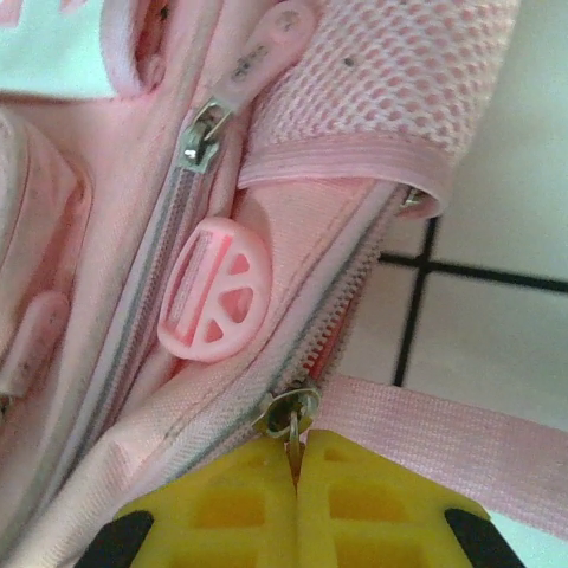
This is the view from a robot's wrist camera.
Relative to where the jaws point in the wrist view, the round pink buckle at (215, 290) is 31 millimeters up.
To center on the pink strap at (497, 444), the arm must translate right.
Measured along the approach axis, the fingertips are short of the round pink buckle at (215, 290) by 15 millimeters.
The round pink buckle at (215, 290) lies to the gripper's left.
In the gripper's forward direction, the gap from the tips to the pink strap at (497, 444) measures 17 millimeters.
